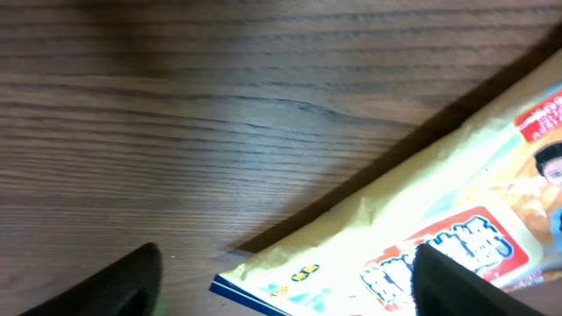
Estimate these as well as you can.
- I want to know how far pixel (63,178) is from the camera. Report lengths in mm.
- 147 mm
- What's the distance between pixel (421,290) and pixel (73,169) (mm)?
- 161 mm
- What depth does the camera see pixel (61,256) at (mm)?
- 198 mm
